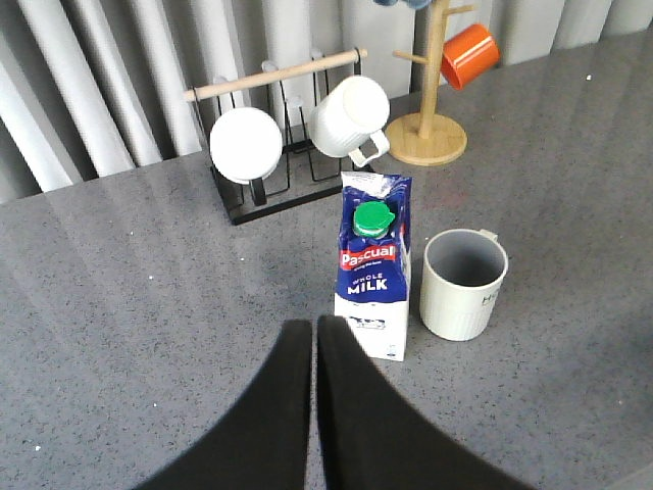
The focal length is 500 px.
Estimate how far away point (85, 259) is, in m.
0.67
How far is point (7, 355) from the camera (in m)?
0.57
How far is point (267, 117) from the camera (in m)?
0.60
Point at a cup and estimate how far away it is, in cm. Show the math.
Position in the image: (465, 260)
Edges: (458, 339), (469, 230)
Apparent size = √((469 − 458)² + (339 − 230)²) = 110 px
Actual size ≈ 11.9 cm
Depth = focal length × actual size / apparent size = 500 × 11.9 / 110 = 54.1 cm
